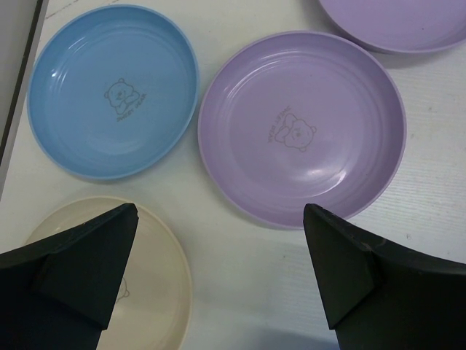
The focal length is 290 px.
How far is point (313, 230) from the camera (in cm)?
13.3
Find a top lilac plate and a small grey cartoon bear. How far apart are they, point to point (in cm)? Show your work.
Top lilac plate: pixel (384, 25), depth: about 30.0 cm
Small grey cartoon bear: pixel (121, 95), depth: about 32.7 cm
Offset in the image plane: about 29.7 cm
Depth offset = 32.7 - 30.0 = 2.7 cm
Straight-line distance = sqrt(offset in the image plane^2 + depth offset^2) = sqrt(29.7^2 + 2.7^2) = 29.8 cm
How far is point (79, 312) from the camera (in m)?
0.093
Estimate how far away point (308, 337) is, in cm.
27.4
